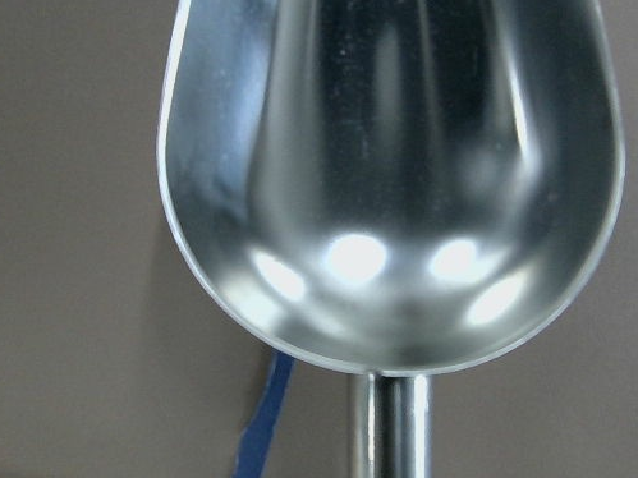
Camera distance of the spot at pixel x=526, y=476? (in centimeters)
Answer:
19.5
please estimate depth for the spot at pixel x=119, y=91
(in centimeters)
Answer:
19.9
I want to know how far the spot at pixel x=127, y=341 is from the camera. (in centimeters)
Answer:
20.0
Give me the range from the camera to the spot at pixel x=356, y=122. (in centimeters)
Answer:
12.6
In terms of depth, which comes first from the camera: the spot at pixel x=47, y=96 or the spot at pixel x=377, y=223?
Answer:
spot at pixel x=377, y=223
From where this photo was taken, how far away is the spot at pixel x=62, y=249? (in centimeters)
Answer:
20.0
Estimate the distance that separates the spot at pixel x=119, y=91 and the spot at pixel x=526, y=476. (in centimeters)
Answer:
18.7
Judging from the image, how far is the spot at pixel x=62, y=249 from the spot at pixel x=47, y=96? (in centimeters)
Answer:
5.1
